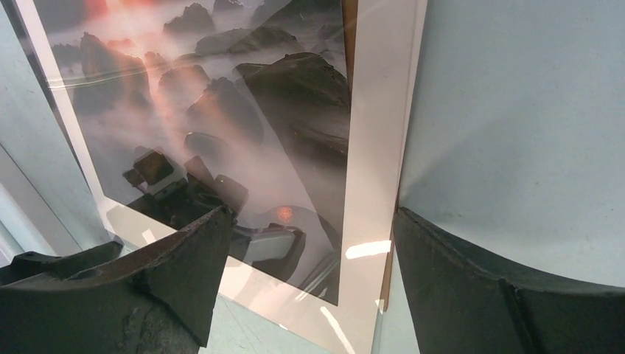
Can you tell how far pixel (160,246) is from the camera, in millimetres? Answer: 95 millimetres
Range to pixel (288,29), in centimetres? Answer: 13.9 centimetres
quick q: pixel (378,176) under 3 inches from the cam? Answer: no
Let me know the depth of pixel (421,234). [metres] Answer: 0.112 metres
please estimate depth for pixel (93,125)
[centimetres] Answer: 26.6 centimetres
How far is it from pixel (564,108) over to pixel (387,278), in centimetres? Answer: 11.2 centimetres
